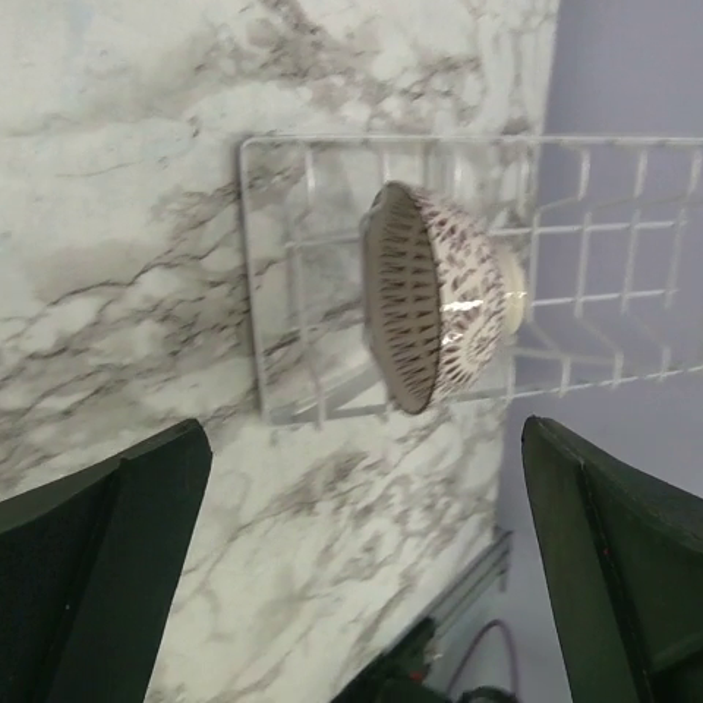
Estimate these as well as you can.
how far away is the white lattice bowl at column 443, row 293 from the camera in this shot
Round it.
23 cm
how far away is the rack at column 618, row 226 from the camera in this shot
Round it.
63 cm
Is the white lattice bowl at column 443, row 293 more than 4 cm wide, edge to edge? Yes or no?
Yes
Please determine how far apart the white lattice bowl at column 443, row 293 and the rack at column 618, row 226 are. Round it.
48 cm
